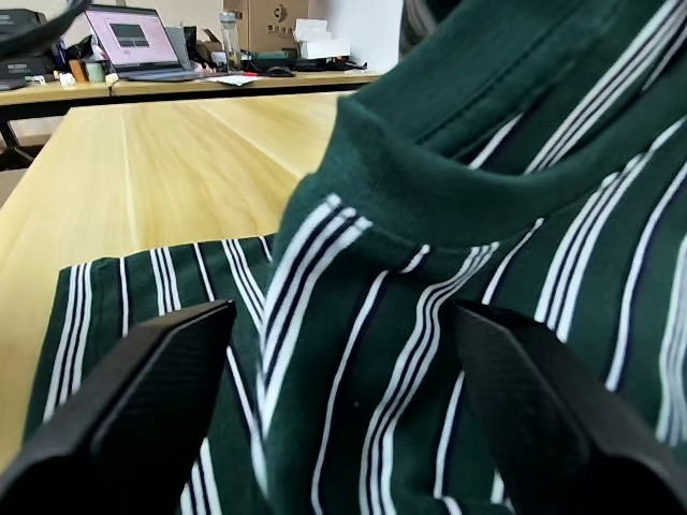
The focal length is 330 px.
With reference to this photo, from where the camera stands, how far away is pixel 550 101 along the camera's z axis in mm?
73

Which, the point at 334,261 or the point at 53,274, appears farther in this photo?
the point at 53,274

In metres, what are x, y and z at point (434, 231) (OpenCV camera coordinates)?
(0.023, -0.012, 0.082)

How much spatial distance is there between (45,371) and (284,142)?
0.383 meters

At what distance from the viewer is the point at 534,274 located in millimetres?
107

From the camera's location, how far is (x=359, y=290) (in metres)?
0.088

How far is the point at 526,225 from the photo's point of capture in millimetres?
89

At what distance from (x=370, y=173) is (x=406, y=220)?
0.047 feet

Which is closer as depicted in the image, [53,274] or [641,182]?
[641,182]

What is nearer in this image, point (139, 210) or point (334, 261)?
point (334, 261)

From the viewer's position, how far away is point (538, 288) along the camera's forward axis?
0.107 meters

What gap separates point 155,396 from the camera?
0.204 feet

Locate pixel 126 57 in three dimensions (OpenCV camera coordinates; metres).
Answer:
(-0.718, -0.732, 1.070)

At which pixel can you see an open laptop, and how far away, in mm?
[131, 41], 1084 mm

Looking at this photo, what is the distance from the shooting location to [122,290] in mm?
181

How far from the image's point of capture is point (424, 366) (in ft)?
0.325

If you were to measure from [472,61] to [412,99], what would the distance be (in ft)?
0.047

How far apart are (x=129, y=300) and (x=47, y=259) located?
8.9 centimetres
